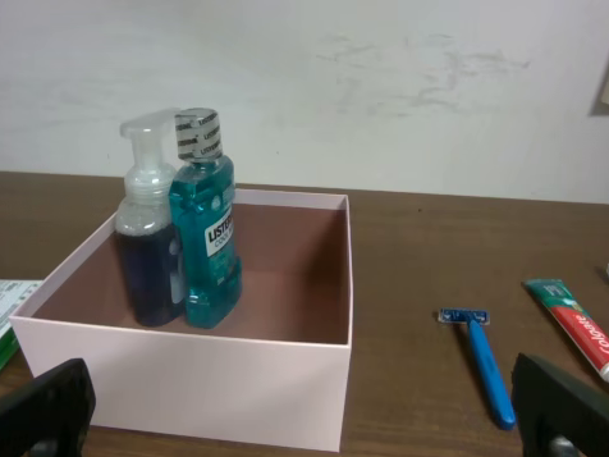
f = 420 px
Measured sideways from the fingers, the position of the blue mouthwash bottle @ (x=202, y=181) is 0.066m to the left.
From the look of it, the blue mouthwash bottle @ (x=202, y=181) is 0.299m from the camera.
